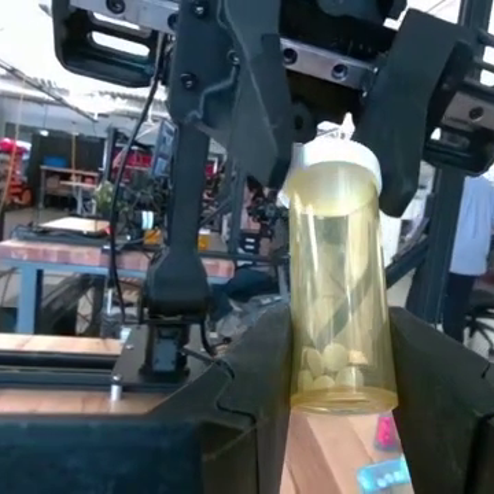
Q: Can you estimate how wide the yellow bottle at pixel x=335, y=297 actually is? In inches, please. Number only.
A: 0.9
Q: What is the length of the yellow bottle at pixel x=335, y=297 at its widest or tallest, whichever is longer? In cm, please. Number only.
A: 6.7
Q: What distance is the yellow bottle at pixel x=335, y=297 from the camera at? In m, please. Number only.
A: 0.096
